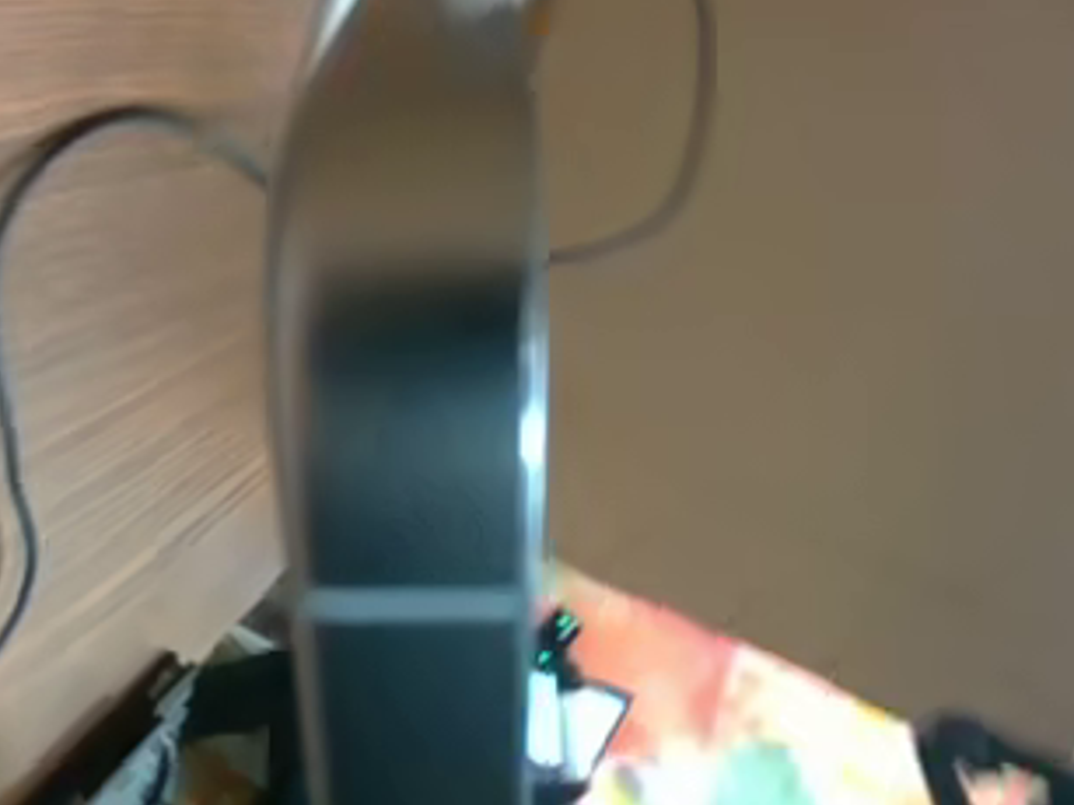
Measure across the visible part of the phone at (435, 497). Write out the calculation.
Actual span ≈ 1.1 cm
Edge pixels: (288, 497), (543, 497)
Apparent span = 543 - 288 = 255 px
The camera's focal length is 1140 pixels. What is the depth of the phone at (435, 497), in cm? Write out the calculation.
Distance from the camera = focal length * actual span / apparent span = 1140 * 1.1 / 255 = 4.9 cm
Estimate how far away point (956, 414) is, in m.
0.85
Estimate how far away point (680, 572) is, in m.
0.97
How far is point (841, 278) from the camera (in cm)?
83.6
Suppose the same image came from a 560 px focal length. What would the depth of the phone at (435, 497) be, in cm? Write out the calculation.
Distance from the camera = focal length * actual span / apparent span = 560 * 1.1 / 255 = 2.4 cm
